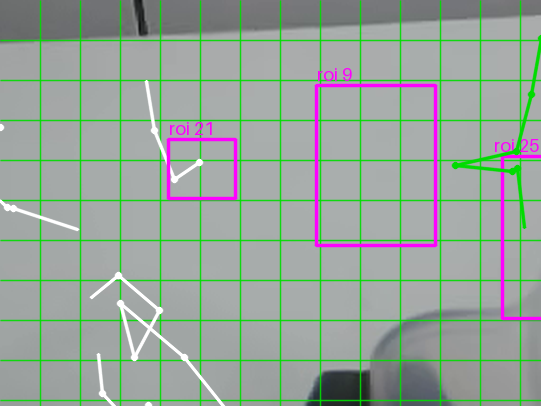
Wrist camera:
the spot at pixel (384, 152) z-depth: 34.8 centimeters
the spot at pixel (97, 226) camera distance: 32.5 centimeters
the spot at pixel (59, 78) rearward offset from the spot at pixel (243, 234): 7.6 centimeters
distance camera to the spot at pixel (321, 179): 33.8 centimeters
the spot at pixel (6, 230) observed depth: 32.6 centimeters
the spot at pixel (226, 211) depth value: 32.7 centimeters
